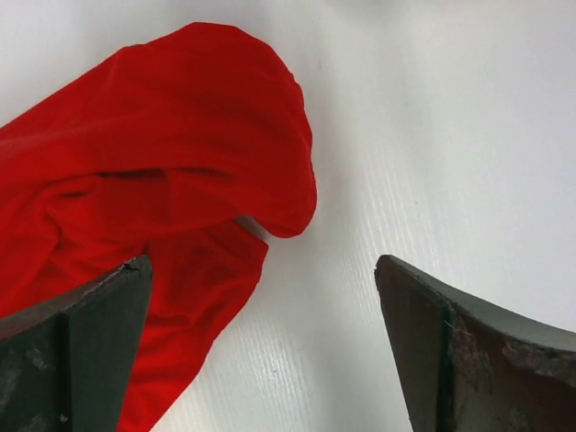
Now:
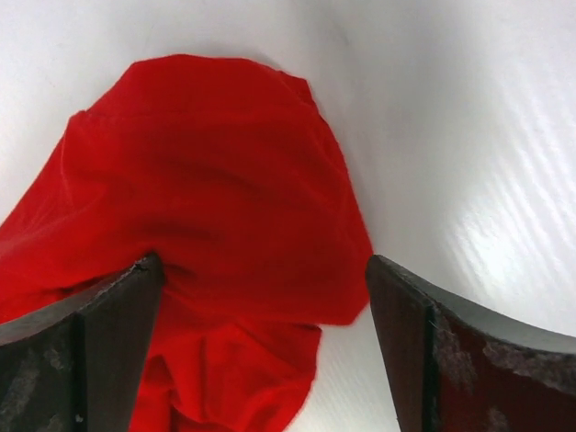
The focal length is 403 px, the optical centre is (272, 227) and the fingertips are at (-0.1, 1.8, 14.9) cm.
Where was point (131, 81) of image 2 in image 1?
[192, 33]
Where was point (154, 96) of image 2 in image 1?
[211, 46]
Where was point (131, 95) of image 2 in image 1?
[194, 40]
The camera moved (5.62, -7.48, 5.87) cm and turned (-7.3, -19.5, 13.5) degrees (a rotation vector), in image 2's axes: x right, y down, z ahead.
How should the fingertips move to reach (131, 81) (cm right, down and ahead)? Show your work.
In image 1: (192, 33)
Lens distortion: small
Without the rotation = (192, 33) rotated by (7.3, 19.5, -13.5) degrees = (277, -18)
Parallax in x = 277 - 131 = 146 px
Pixels from centre = 277 - 272 = 5 px
Depth = (focal length * move right - pixels from centre * move ahead) / parallax = (403 * 5.62 - 5 * 5.87) / 146 = (2264.86 - 29.35) / 146 = 2235.51 / 146 = 15.3 cm
Right of the camera ≈ -5.4 cm
Down from the camera ≈ -5.7 cm
From the fingertips = (right, down, depth) - fingertips = (-5.4, -5.7, 15.3) - (-0.1, 1.8, 14.9) = (-5.3, -7.5, 0.4) cm
Between the fingers? no
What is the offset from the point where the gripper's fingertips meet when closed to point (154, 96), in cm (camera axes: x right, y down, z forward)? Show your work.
In image 1: (211, 46)
Lens distortion: small
Without the rotation = (211, 46) rotated by (7.3, 19.5, -13.5) degrees = (299, -13)
Parallax in x = 299 - 154 = 145 px
Pixels from centre = 299 - 272 = 27 px
Depth = (focal length * move right - pixels from centre * move ahead) / parallax = (403 * 5.62 - 27 * 5.87) / 145 = (2264.86 - 158.49) / 145 = 2106.37 / 145 = 14.5 cm
Right of the camera = (x - centre x) * depth / focal length = (154 - 272) * 14.5 / 403 = -4.2 cm
Down from the camera = (y - centre y) * depth / focal length = (96 - 227) * 14.5 / 403 = -4.7 cm
From the fingertips = (right, down, depth) - fingertips = (-4.2, -4.7, 14.5) - (-0.1, 1.8, 14.9) = (-4.1, -6.5, -0.4) cm
Between the fingers? no
